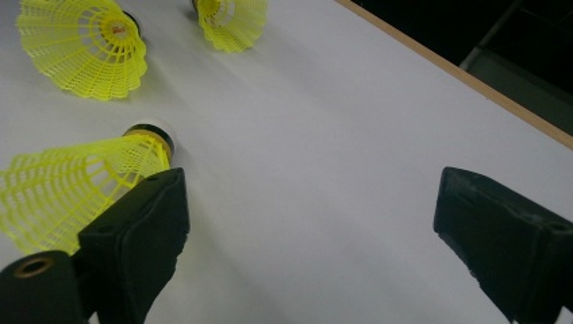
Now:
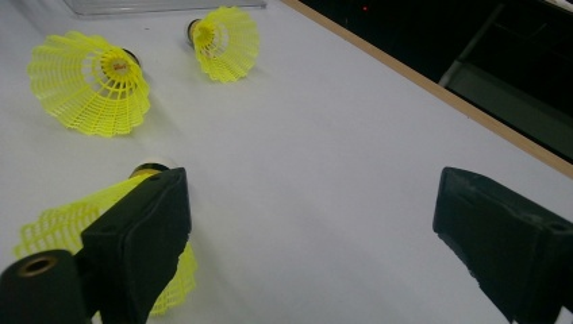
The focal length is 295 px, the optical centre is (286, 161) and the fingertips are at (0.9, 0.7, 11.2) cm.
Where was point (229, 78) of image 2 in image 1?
[234, 49]
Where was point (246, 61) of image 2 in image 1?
[253, 31]
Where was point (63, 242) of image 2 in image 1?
[49, 201]
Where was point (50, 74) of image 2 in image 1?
[43, 32]
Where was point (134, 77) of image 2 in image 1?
[133, 41]
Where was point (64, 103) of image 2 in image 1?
[58, 63]
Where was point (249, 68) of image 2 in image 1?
[255, 38]
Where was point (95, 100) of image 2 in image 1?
[92, 63]
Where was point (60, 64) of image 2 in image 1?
[54, 21]
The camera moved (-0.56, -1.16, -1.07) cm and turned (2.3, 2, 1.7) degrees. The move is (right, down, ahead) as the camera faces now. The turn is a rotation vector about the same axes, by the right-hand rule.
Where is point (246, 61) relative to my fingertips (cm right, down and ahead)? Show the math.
In image 1: (253, 31)
Lens distortion: small
With the camera's turn undone = (253, 31) rotated by (-2.3, -2, -1.7) degrees = (240, 45)
Shift in y = 45 - 61 = -16 px
Pixels from centre = 45 - 161 = -116 px
Depth = (focal length × move down - pixels from centre × move ahead) / shift = (295 × (-1.16) - (-116) × (-1.07)) / (-16) = (-342.2 - 124.12) / (-16) = -466.32 / (-16) = 29.1 cm
Right of the camera = (x - centre x) × depth / focal length = (246 - 286) × 29.1 / 295 = -3.9 cm
Down from the camera = (y - centre y) × depth / focal length = (61 - 161) × 29.1 / 295 = -9.9 cm
Offset = (right, down, depth) - fingertips = (-3.9, -9.9, 29.1) - (0.9, 0.7, 11.2) = (-4.8, -10.6, 17.9) cm
Is that point where the fingertips would close? no
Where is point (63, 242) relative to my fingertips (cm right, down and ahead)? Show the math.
In image 1: (49, 201)
Lens distortion: small
With the camera's turn undone = (49, 201) rotated by (-2.3, -2, -1.7) degrees = (31, 222)
Shift in x = 31 - 63 = -32 px
Pixels from centre = 31 - 286 = -255 px
Depth = (focal length × move right - pixels from centre × move ahead) / shift = (295 × (-0.56) - (-255) × (-1.07)) / (-32) = (-165.2 - 272.85) / (-32) = -438.05 / (-32) = 13.7 cm
Right of the camera = (x - centre x) × depth / focal length = (63 - 286) × 13.7 / 295 = -10.4 cm
Down from the camera = (y - centre y) × depth / focal length = (242 - 161) × 13.7 / 295 = 3.8 cm
Offset = (right, down, depth) - fingertips = (-10.4, 3.8, 13.7) - (0.9, 0.7, 11.2) = (-11.3, 3.1, 2.5) cm
Is that point where the fingertips would close? no
